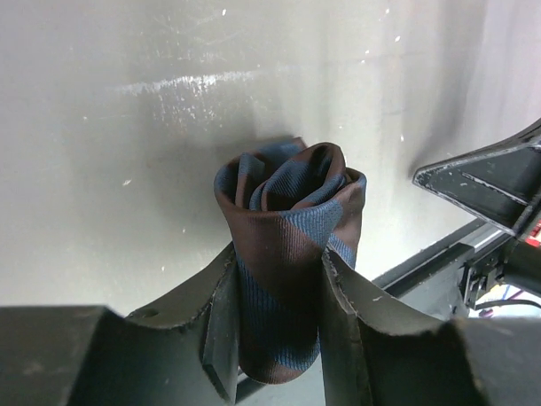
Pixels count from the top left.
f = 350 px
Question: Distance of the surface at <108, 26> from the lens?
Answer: approx. 13.9 centimetres

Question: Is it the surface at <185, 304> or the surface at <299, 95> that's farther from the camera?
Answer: the surface at <299, 95>

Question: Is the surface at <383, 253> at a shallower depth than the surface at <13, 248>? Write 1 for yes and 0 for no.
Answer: 0

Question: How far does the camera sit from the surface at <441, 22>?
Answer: approx. 25.1 centimetres

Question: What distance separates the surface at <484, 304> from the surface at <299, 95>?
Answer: approx. 42.6 centimetres

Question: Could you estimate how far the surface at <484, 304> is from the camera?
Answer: approx. 45.9 centimetres

